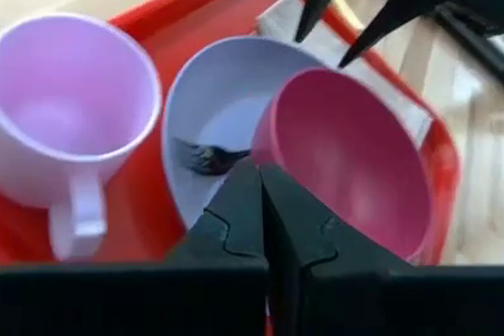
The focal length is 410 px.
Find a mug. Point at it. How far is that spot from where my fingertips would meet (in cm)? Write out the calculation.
Where the fingertips would meet: pixel (263, 183), depth ~ 11.0 cm
Mug: pixel (66, 121), depth ~ 27.4 cm
Ahead = object depth - fingertip depth = 27.4 - 11.0 = 16.4 cm
Right of the fingertips ~ -11.7 cm
Down from the fingertips ~ -1.3 cm
Total distance = sqrt(ahead**2 + right**2 + down**2) = sqrt(16.4**2 + (-11.7)**2 + (-1.3)**2) = 20.2 cm
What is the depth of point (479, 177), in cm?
52.8
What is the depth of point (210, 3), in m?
0.43
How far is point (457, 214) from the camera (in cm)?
46.5
